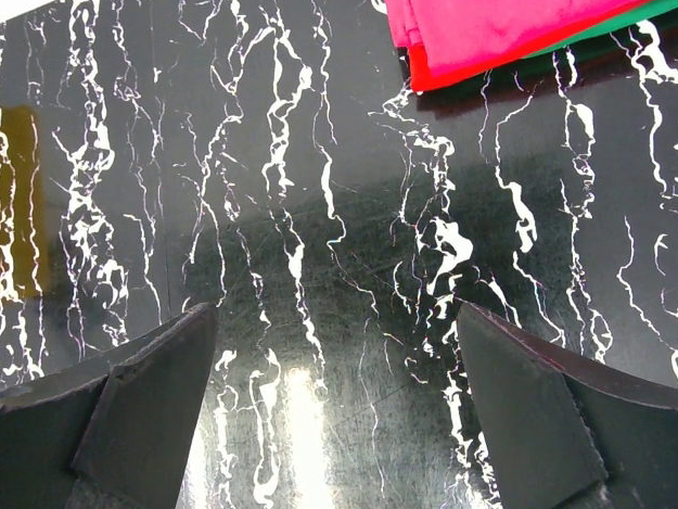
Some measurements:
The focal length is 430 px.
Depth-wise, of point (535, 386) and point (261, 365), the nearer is point (535, 386).
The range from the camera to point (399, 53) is 352 millimeters.
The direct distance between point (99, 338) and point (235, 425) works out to 161 millimeters.
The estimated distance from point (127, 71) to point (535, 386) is 477 millimeters.
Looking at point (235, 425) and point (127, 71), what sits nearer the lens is point (235, 425).
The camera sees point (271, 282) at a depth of 355 millimeters.
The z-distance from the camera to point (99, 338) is 396 millimeters.
